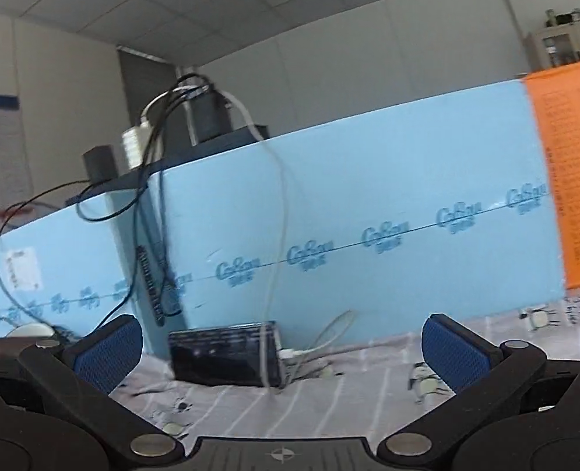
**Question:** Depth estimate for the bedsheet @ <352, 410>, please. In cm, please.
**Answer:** Roughly 35.8 cm from the viewpoint.

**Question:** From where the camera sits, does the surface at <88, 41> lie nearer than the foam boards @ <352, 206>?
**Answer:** nope

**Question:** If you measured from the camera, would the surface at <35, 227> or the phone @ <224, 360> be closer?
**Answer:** It looks like the phone @ <224, 360> is nearer.

